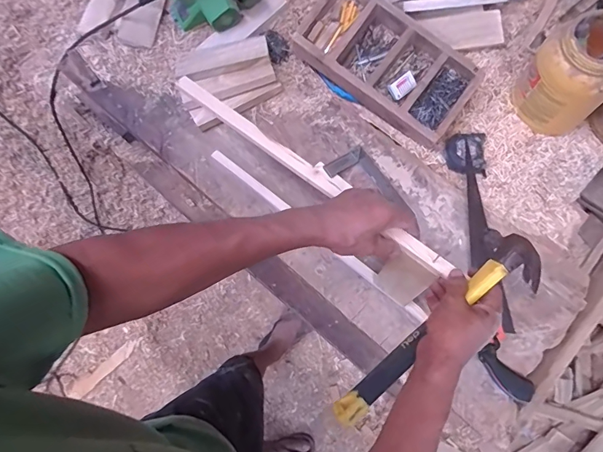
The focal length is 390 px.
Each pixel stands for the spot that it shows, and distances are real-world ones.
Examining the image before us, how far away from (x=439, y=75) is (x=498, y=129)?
0.177 metres

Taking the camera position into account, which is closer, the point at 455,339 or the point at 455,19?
the point at 455,339

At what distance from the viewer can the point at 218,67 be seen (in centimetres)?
85.1

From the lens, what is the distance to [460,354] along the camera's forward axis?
0.411 metres

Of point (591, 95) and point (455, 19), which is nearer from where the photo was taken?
point (591, 95)

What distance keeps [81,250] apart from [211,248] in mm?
113

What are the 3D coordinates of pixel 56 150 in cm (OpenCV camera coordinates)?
(-68.5, -21.2, 116.6)

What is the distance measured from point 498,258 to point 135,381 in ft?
4.358

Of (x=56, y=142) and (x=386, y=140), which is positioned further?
(x=56, y=142)

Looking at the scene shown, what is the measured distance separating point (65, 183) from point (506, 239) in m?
1.253

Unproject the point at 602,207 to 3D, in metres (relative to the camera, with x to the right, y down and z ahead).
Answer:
(0.875, -0.053, 1.068)

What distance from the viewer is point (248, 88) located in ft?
2.826

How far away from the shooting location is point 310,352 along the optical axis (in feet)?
4.641

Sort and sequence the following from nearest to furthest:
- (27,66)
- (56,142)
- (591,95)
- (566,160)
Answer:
(591,95), (566,160), (27,66), (56,142)

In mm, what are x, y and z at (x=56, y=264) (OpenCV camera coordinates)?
(-194, 31, 329)

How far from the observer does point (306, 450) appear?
131.0 centimetres

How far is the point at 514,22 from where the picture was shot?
2.888 ft

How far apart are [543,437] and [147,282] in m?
1.296

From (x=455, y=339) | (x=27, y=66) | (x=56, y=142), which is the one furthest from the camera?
(x=56, y=142)

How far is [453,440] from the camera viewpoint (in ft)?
3.974

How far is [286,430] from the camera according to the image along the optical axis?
1348 mm

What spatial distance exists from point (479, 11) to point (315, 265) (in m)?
0.679

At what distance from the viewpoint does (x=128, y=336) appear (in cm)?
142.8
